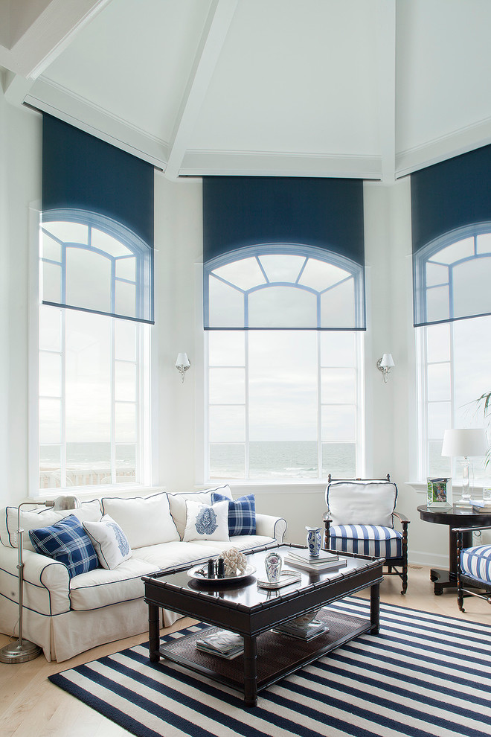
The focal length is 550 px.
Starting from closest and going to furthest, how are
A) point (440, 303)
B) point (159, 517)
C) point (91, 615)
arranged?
point (91, 615) < point (159, 517) < point (440, 303)

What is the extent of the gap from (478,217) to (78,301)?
3854mm

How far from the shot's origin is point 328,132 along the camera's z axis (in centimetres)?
568

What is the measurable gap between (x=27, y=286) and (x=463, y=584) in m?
4.49

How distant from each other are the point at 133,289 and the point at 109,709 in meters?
3.73

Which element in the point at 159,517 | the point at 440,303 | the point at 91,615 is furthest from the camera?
the point at 440,303

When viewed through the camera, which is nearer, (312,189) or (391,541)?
(391,541)

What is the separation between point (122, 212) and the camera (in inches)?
211

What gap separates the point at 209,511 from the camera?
4770mm

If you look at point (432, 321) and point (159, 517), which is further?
point (432, 321)

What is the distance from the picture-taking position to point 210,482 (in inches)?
228

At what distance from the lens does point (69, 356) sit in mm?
4996

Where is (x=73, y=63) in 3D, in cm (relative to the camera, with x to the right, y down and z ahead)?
(-145, -257, 466)

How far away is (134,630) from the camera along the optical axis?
372 centimetres

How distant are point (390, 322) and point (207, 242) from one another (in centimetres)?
214

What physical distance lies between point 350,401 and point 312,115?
298 cm

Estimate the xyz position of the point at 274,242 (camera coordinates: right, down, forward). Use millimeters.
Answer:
(306, -1346, 5887)

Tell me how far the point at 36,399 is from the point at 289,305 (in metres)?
2.73

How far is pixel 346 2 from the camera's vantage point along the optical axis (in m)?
4.64

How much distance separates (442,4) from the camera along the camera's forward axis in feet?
15.0

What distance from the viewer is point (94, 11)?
7.33ft

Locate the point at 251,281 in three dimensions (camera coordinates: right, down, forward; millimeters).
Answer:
(68, -926, 5895)

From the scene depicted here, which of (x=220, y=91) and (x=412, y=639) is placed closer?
(x=412, y=639)
